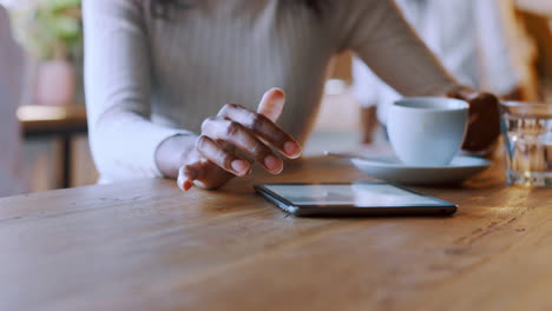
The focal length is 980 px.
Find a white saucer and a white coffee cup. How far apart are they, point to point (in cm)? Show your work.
White saucer: at (421, 172), depth: about 106.9 cm
White coffee cup: at (427, 130), depth: about 110.0 cm
Offset in the image plane: about 4.8 cm
Depth offset = 110.0 - 106.9 = 3.1 cm
Straight-line distance = sqrt(offset in the image plane^2 + depth offset^2) = sqrt(4.8^2 + 3.1^2) = 5.7 cm
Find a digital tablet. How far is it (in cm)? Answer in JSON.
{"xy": [352, 199], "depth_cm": 94.9}
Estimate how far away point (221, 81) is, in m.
1.45
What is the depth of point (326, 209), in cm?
89.8
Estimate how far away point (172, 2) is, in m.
1.41
